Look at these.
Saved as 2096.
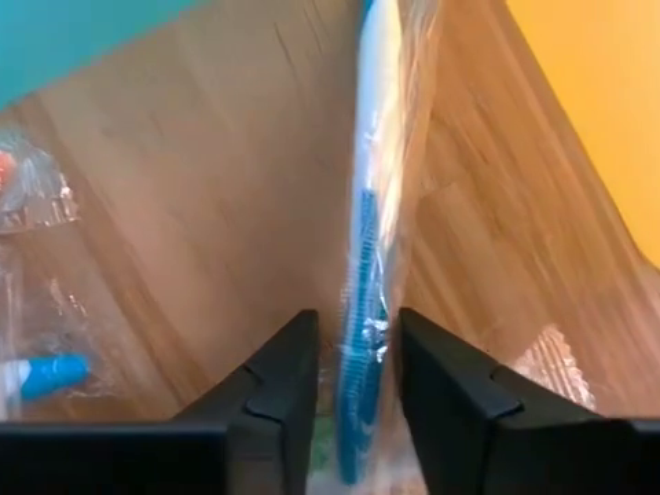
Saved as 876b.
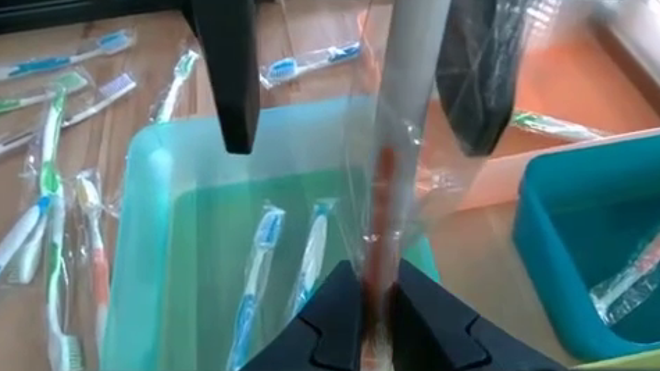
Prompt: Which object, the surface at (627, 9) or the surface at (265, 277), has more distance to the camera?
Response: Seen from the camera, of the surface at (627, 9) and the surface at (265, 277) the further one is the surface at (627, 9).

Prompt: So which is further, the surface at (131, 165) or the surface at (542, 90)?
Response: Comparing the surface at (542, 90) and the surface at (131, 165), the more distant object is the surface at (542, 90).

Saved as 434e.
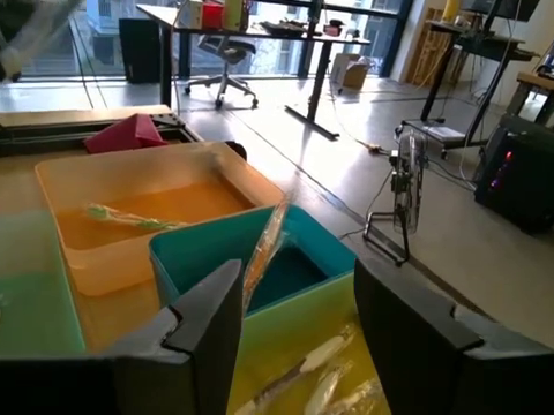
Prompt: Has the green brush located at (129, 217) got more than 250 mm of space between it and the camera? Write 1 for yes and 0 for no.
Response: 1

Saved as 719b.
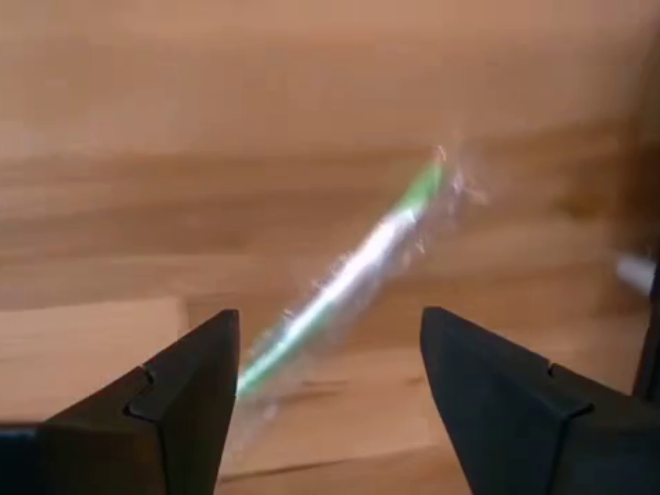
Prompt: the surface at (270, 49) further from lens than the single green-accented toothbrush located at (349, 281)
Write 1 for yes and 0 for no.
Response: 0

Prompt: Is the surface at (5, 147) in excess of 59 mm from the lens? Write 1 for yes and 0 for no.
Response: 1

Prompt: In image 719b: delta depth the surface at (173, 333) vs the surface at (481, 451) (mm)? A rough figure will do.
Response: The surface at (173, 333) sits deeper in the scene than the surface at (481, 451), by 81 mm.

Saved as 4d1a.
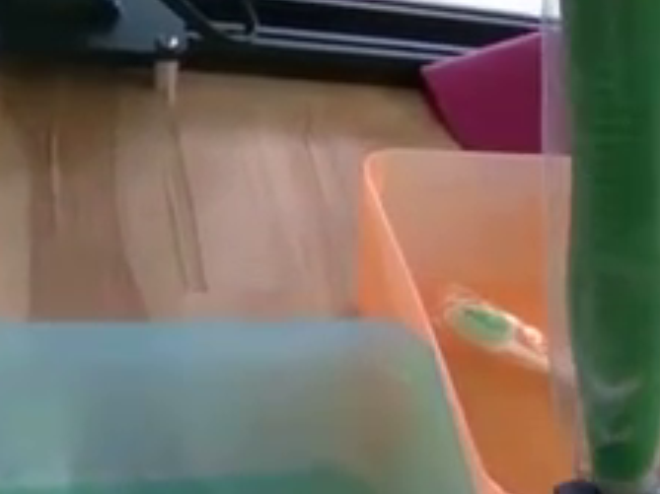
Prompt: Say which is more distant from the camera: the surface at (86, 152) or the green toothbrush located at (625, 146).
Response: Comparing how far the surface at (86, 152) and the green toothbrush located at (625, 146) are from the camera, the farther is the surface at (86, 152).

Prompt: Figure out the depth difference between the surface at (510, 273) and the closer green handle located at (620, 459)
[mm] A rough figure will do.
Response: The range offset of the surface at (510, 273) beyond the green handle located at (620, 459) is 368 mm.

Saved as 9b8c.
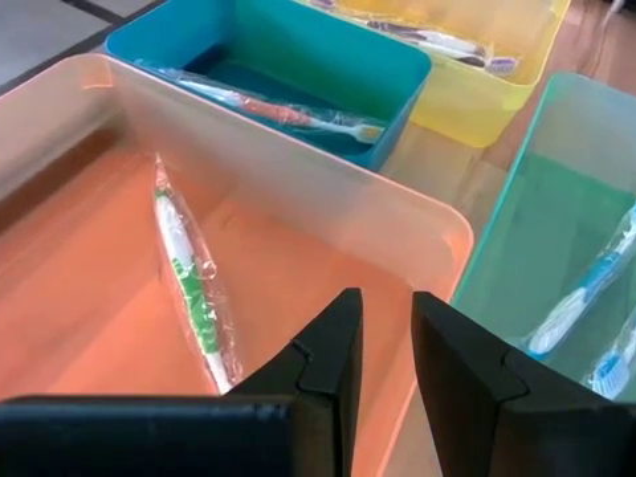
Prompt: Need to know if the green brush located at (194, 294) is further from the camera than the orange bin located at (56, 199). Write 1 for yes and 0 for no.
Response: 0

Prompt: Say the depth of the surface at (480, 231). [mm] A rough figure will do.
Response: From the viewpoint of this photo, the surface at (480, 231) is 299 mm away.

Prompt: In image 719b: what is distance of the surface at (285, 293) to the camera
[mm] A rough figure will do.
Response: In camera coordinates, the surface at (285, 293) has a depth of 166 mm.

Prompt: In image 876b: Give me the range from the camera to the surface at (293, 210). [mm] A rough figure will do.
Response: The estimated depth of the surface at (293, 210) from the camera is 353 mm.

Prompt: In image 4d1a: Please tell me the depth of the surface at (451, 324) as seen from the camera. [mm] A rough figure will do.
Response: In camera coordinates, the surface at (451, 324) has a depth of 420 mm.

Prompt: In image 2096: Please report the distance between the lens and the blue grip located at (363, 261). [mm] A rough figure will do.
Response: The image puts the blue grip located at (363, 261) at a depth of 91 mm.

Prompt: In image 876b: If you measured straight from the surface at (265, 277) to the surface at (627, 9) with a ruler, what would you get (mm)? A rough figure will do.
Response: In the real scene, the surface at (265, 277) and the surface at (627, 9) are separated by 402 mm, point to point.

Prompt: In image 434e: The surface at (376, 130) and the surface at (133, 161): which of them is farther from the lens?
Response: Seen from the camera, of the surface at (376, 130) and the surface at (133, 161) the further one is the surface at (376, 130).

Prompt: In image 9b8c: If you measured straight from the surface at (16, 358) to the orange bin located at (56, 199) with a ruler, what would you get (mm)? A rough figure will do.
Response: A string stretched from the surface at (16, 358) to the orange bin located at (56, 199) would measure 106 mm.

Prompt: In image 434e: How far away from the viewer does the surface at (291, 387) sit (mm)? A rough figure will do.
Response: The camera is separated from the surface at (291, 387) by 315 mm.

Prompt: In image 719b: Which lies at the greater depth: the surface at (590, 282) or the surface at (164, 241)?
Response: Of the two, the surface at (590, 282) and the surface at (164, 241), the farther is the surface at (590, 282).

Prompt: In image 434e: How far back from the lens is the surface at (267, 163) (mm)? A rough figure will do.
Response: The camera sees the surface at (267, 163) at a depth of 2609 mm.

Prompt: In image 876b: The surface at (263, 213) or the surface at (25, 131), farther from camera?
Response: In terms of distance to the camera, between the surface at (263, 213) and the surface at (25, 131) the larger belongs to the surface at (25, 131).

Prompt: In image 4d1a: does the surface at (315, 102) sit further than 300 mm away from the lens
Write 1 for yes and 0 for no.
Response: 1

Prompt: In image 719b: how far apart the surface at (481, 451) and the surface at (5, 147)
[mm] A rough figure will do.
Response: Taking depth into account, the surface at (481, 451) and the surface at (5, 147) are 154 mm apart.

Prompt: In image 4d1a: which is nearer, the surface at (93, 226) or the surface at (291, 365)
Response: In the comparison between the surface at (93, 226) and the surface at (291, 365), the closer to the camera is the surface at (291, 365).

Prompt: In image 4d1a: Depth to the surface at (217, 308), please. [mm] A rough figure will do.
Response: Looking through the camera, the surface at (217, 308) is about 419 mm away.

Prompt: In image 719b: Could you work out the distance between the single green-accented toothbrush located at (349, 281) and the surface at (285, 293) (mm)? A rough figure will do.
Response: Taking depth into account, the single green-accented toothbrush located at (349, 281) and the surface at (285, 293) are 25 mm apart.

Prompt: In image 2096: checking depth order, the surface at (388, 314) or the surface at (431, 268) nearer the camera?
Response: From the camera's viewpoint, the closer of the surface at (388, 314) and the surface at (431, 268) is the surface at (388, 314).

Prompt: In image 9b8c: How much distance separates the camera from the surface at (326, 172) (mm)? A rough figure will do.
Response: The image puts the surface at (326, 172) at a depth of 243 mm.

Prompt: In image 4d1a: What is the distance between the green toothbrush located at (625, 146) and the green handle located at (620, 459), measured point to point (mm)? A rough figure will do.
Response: The green toothbrush located at (625, 146) and the green handle located at (620, 459) sit about 31 mm from each other.

